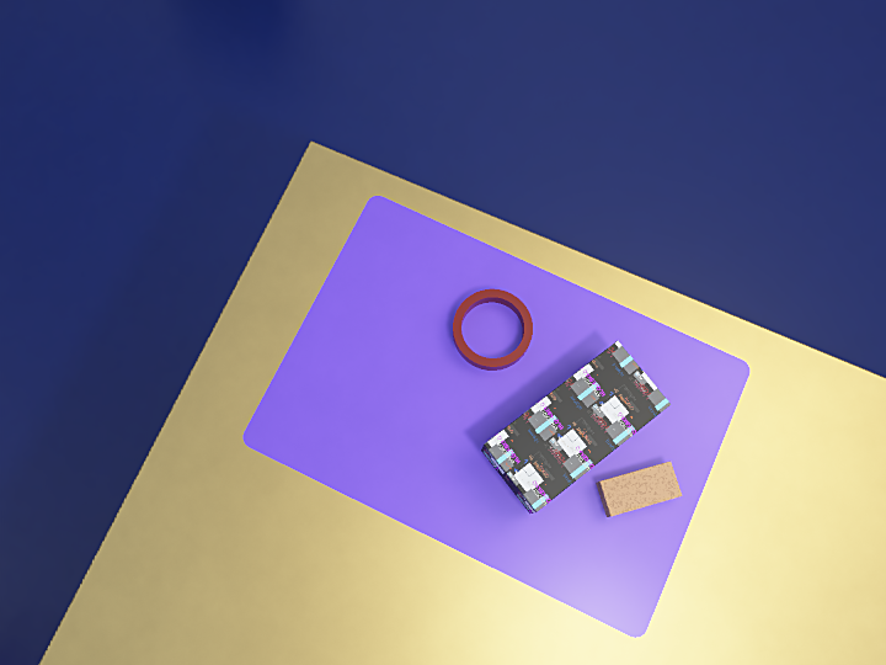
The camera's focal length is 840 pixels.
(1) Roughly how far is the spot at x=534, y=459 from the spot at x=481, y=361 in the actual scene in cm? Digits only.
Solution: 14.2
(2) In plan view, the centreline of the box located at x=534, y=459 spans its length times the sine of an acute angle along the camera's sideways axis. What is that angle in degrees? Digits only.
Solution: 52
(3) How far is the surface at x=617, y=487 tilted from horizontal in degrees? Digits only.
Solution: 0
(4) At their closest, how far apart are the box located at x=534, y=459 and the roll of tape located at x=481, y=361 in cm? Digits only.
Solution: 5.8
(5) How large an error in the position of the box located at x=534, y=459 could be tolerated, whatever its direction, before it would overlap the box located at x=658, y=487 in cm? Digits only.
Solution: 1.9
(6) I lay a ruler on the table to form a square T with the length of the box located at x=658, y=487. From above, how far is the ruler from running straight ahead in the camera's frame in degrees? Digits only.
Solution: 16
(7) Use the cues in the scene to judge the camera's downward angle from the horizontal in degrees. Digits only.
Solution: 76
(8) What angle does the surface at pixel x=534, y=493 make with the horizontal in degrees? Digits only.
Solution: 1
